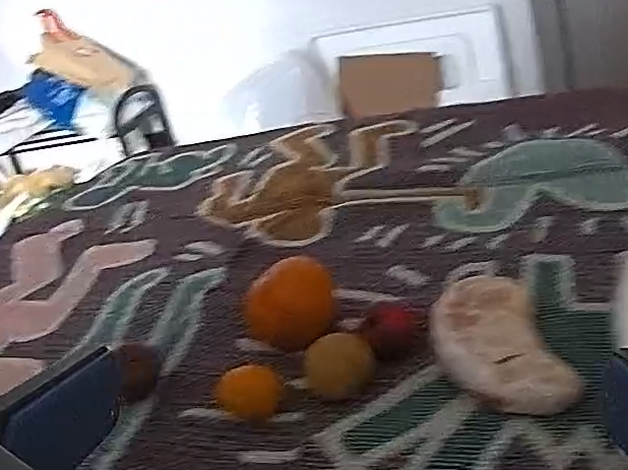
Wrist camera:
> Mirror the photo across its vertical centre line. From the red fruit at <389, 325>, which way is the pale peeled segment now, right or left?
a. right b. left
b
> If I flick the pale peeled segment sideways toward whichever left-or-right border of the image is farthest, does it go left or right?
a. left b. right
a
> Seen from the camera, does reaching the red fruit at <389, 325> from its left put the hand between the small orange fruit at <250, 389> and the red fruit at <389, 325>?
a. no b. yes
b
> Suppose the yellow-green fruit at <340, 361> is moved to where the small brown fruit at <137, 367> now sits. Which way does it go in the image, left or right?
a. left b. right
a
